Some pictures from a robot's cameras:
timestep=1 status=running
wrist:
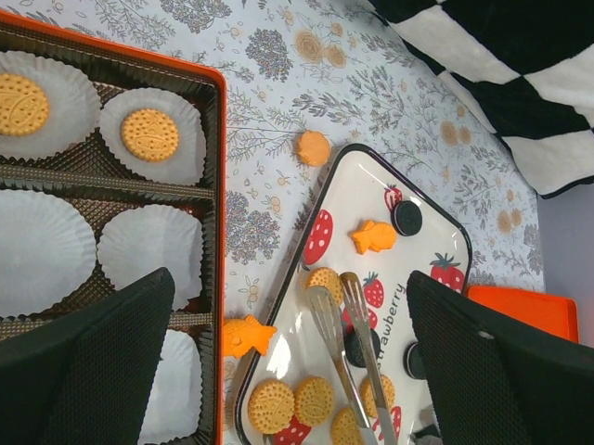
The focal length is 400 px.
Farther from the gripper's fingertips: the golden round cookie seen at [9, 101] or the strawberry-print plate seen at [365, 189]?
the strawberry-print plate

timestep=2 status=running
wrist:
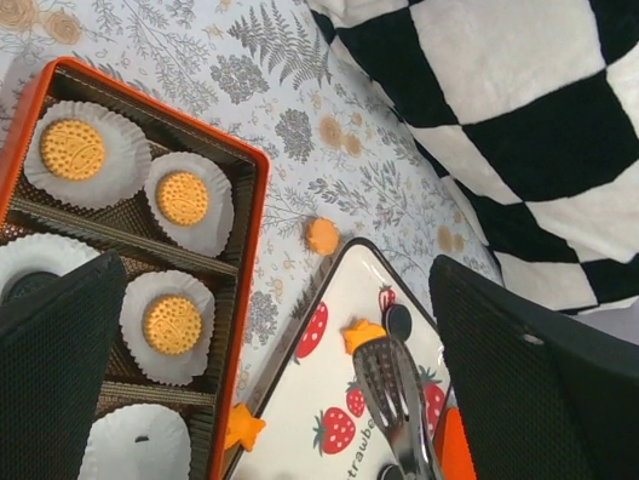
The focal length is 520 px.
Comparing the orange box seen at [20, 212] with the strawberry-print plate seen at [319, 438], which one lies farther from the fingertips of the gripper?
the strawberry-print plate

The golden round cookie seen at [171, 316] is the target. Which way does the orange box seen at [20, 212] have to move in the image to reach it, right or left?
right

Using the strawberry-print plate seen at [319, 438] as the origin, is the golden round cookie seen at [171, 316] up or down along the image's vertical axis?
up

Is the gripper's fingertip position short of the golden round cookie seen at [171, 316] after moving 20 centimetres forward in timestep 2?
no

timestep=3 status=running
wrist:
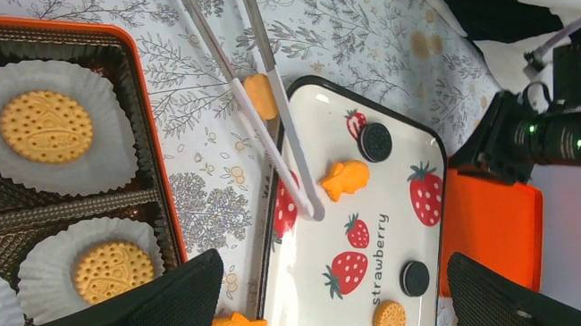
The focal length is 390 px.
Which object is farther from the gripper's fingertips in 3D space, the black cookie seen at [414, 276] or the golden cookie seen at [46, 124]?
the black cookie

